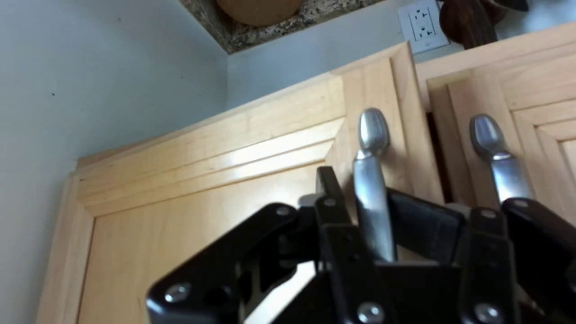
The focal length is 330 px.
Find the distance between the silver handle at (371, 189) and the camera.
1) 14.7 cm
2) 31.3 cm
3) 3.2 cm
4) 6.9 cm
1
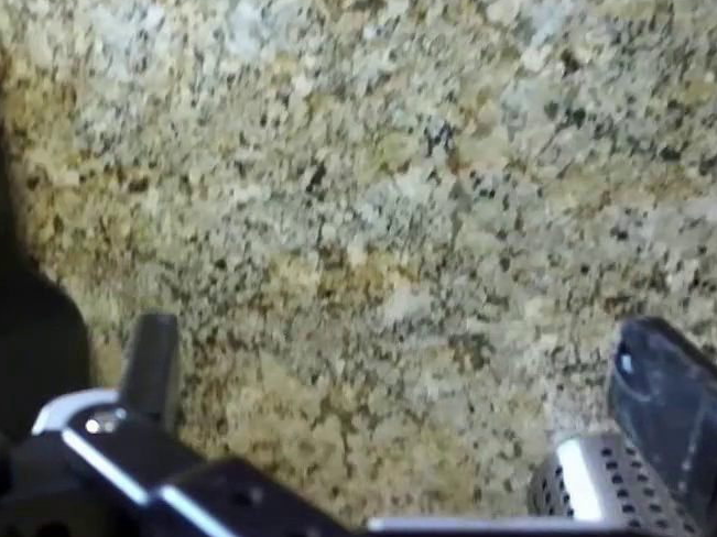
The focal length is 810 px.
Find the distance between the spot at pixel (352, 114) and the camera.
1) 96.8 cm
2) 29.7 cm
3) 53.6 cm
3
